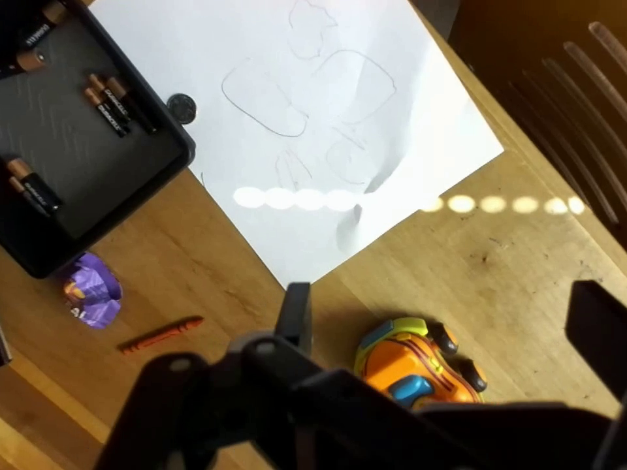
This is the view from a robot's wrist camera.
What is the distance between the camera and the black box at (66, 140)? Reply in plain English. Depth: 410mm.
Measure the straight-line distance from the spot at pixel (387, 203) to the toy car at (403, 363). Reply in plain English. approx 127mm
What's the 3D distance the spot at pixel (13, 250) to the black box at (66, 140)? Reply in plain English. About 97mm.
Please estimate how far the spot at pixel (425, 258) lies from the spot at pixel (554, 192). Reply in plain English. They're about 115mm apart.
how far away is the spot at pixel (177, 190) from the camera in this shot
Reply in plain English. 414mm from the camera.
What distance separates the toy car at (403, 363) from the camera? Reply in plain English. 357mm from the camera.
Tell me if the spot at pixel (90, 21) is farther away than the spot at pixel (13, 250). Nope.
